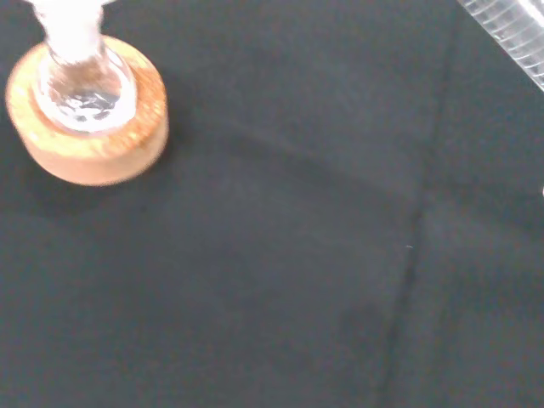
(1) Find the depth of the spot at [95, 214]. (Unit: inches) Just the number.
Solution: 11.0
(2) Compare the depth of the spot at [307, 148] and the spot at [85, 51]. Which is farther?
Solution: spot at [307, 148]
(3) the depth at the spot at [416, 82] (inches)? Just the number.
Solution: 14.1
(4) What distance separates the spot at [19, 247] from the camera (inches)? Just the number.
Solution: 10.5
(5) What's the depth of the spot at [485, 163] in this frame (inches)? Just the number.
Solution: 13.4
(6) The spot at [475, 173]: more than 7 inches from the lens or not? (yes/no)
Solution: Yes.
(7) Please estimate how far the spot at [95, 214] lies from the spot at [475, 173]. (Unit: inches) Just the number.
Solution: 9.2
